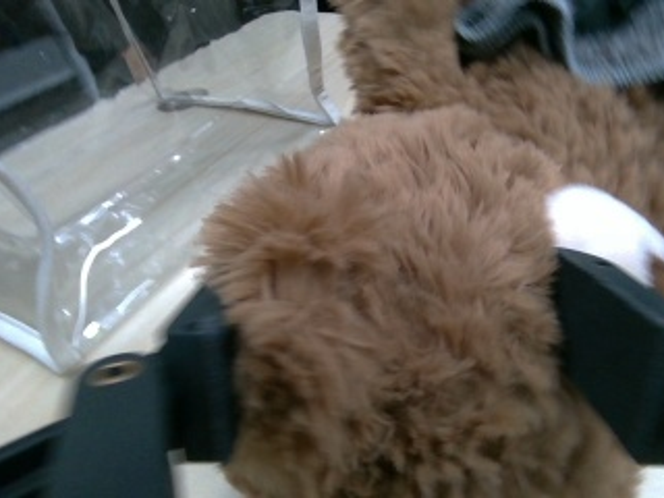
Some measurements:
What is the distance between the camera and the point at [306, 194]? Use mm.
93 mm

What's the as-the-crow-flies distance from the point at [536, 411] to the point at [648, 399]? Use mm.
20 mm

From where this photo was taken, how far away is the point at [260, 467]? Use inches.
3.1 in

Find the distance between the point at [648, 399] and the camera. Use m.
0.065 m

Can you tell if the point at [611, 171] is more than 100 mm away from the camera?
yes

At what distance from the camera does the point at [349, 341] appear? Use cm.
7.9 cm

